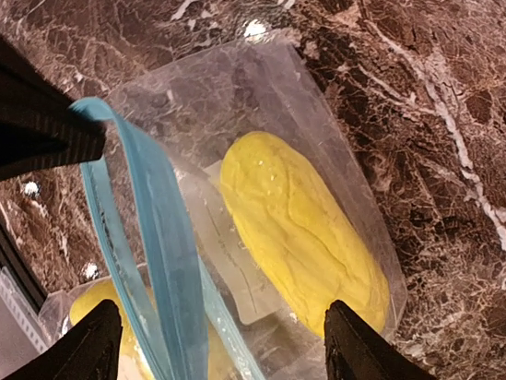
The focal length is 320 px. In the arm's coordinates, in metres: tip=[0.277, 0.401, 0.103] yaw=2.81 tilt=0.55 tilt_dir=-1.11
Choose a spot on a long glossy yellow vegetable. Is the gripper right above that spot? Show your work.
Long glossy yellow vegetable: pixel (299, 236)
Spot straight below the gripper: (262, 270)
Error right in the image ≈ 0.014 m
Error up in the image ≈ 0.017 m
Image right, in the arm's axes = (cos(yaw), sin(yaw)) = (cos(2.81), sin(2.81)) = (-0.946, 0.326)
Image up, in the arm's axes = (-sin(yaw), cos(yaw)) = (-0.326, -0.946)
Move = error right × image right + error up × image up = 0.014 × (-0.946, 0.326) + 0.017 × (-0.326, -0.946) = (-0.019, -0.012) m
New position = tip + move = (0.277, 0.401) + (-0.019, -0.012) = (0.258, 0.389) m
Length of the move = √((-0.019)² + (-0.012)²) = 0.022 m
Lined up (within 0.02 m)? 0.022 ≥ 0.02, so no
